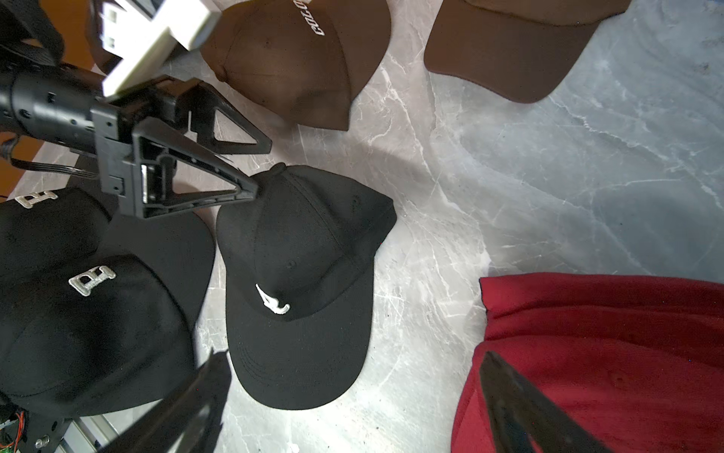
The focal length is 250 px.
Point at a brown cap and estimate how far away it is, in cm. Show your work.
Location: (298, 54)
Opposite edges: (209, 65), (378, 65)
Apparent span = 378 - 209 = 169 px
True span ≈ 20.1 cm
Distance from the camera = focal length * true span / apparent span = 250 * 20.1 / 169 = 29.7 cm
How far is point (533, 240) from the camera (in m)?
0.25
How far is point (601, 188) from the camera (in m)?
0.25
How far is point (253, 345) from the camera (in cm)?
28.1
